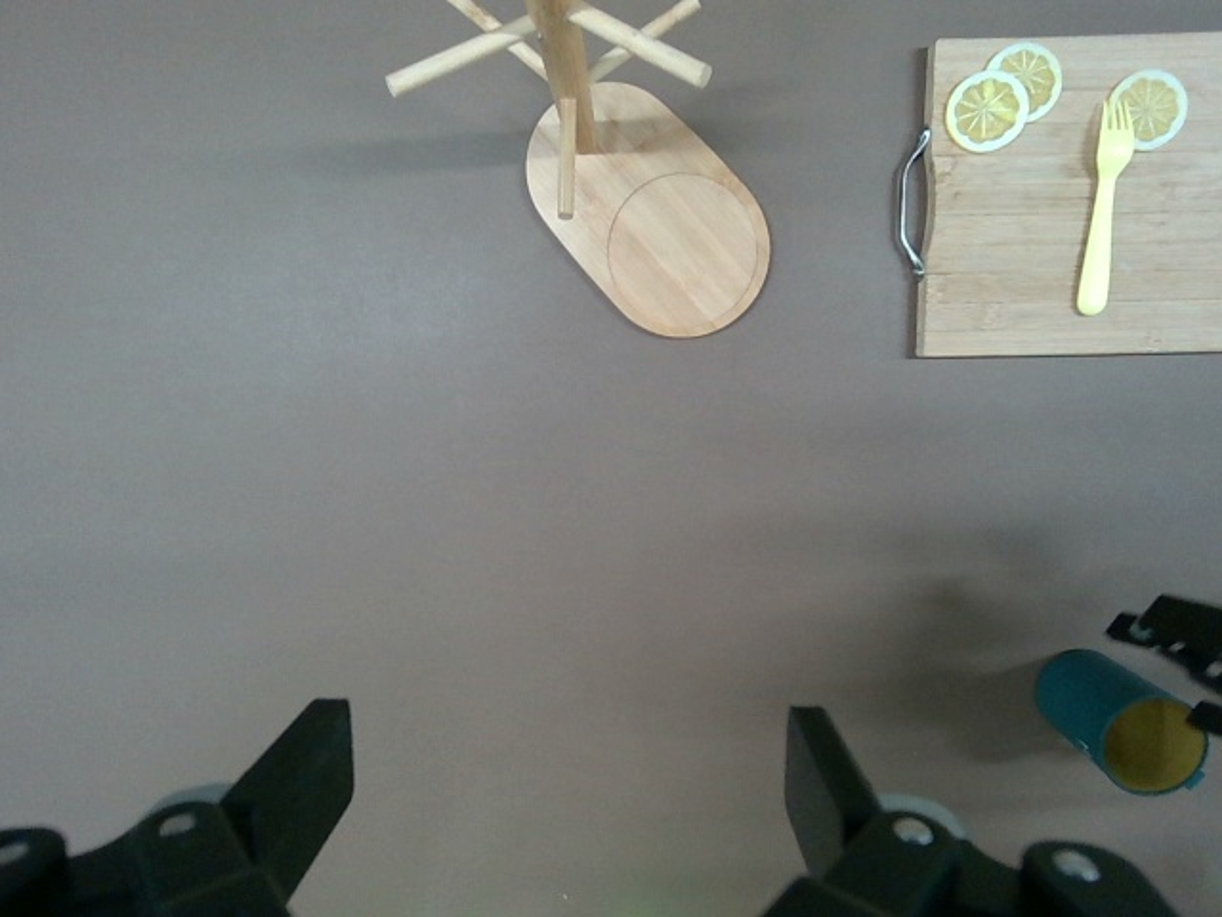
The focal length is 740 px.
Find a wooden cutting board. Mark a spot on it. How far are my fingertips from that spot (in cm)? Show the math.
Where the fingertips would meet: pixel (570, 746), depth ≈ 16.4 cm
Wooden cutting board: pixel (1011, 268), depth ≈ 58.1 cm
Forward = object depth - fingertip depth = 58.1 - 16.4 = 41.7 cm
Right of the fingertips ≈ 32.2 cm
Down from the fingertips ≈ -21.9 cm
Total distance = sqrt(forward^2 + right^2 + down^2) = sqrt(41.7^2 + 32.2^2 + (-21.9)^2) = 57.1 cm
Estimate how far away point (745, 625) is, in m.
0.643
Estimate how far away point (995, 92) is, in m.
0.556
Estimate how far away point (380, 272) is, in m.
0.602
